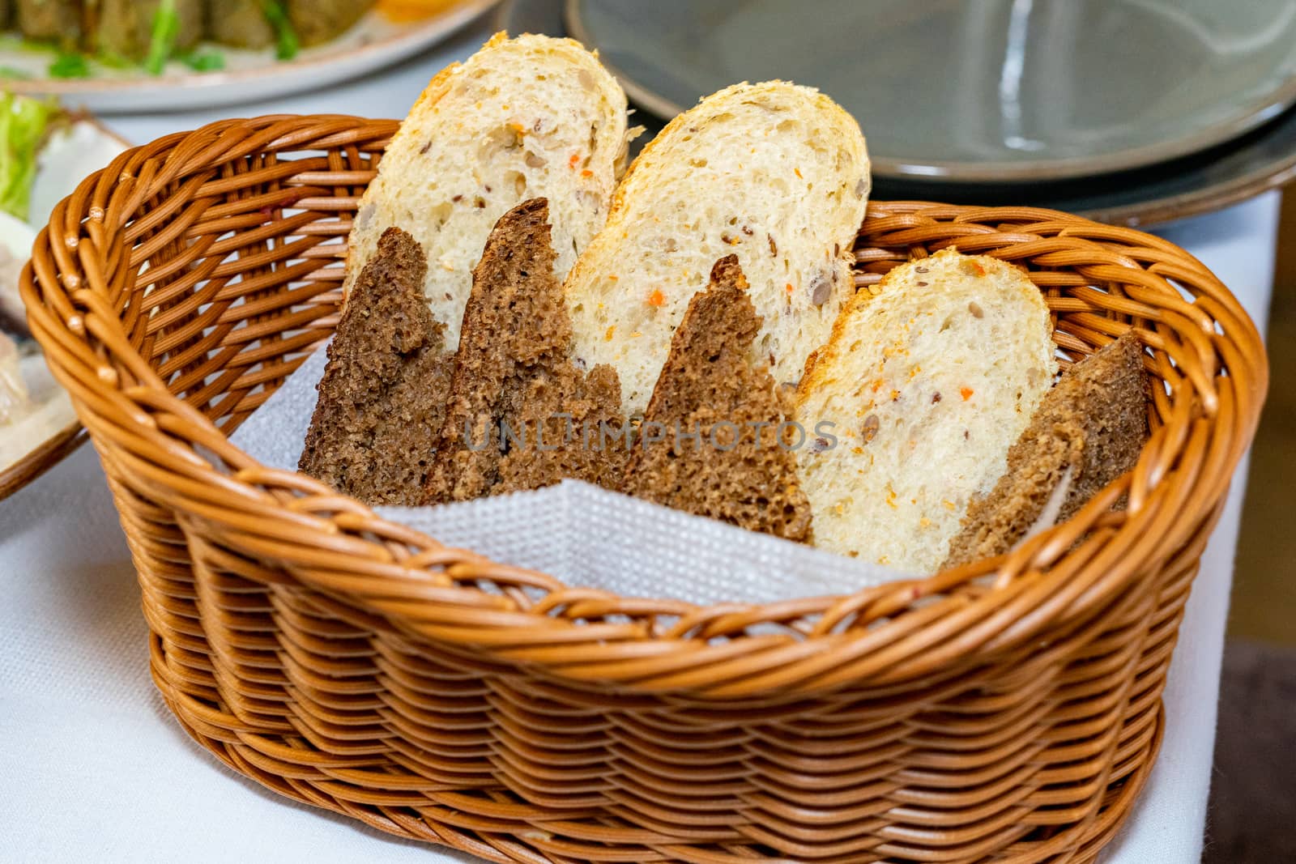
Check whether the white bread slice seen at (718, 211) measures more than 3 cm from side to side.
yes
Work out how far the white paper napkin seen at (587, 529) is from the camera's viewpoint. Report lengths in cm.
36.4 cm
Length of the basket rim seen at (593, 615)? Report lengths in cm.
23.0 cm
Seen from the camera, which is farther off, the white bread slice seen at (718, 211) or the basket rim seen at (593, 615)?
the white bread slice
